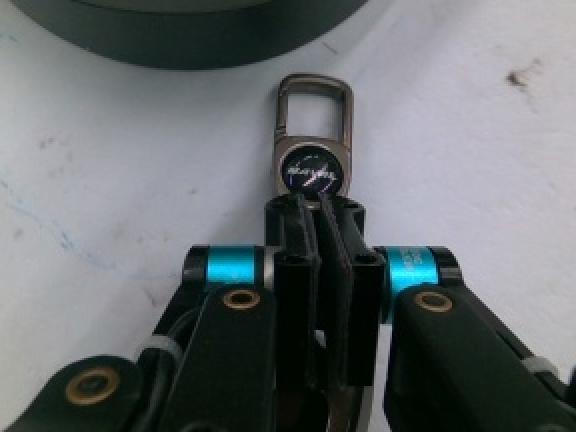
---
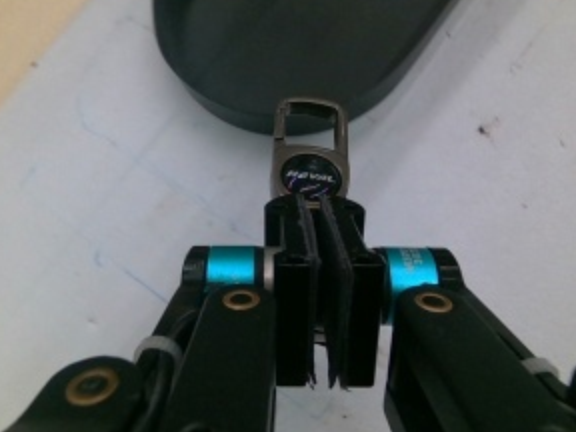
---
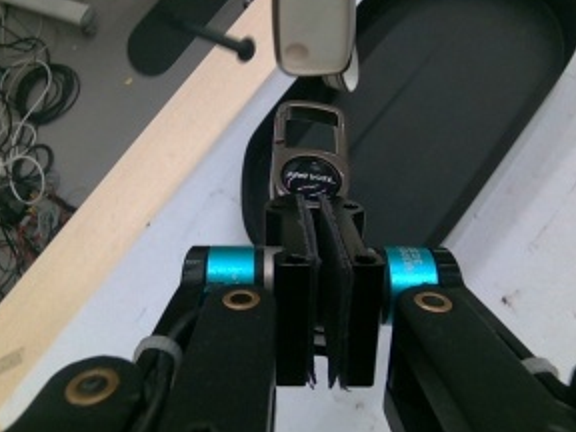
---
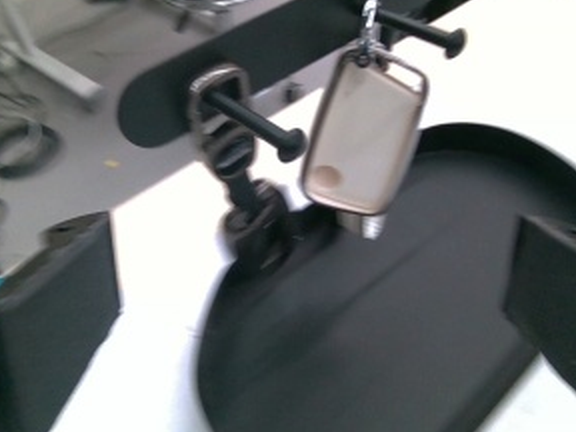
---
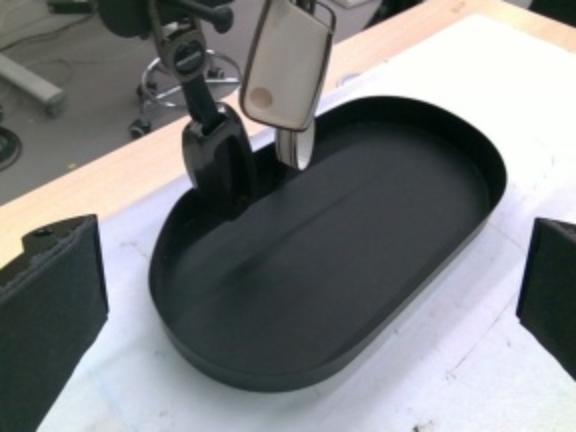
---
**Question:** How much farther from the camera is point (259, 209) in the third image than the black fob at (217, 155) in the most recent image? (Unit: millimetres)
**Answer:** 83 mm

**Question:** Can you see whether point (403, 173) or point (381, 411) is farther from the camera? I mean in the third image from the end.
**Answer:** point (403, 173)

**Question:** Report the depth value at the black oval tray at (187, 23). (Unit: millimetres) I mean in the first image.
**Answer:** 100 mm

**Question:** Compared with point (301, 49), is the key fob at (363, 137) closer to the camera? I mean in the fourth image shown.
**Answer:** no

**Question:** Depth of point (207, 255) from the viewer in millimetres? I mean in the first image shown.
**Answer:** 84 mm

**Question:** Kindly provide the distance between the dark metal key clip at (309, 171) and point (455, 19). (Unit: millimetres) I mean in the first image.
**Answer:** 77 mm

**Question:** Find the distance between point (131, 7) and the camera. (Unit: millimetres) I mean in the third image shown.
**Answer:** 1353 mm

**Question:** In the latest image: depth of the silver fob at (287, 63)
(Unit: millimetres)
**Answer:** 220 mm

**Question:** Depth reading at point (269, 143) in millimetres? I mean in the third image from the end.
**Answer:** 344 mm

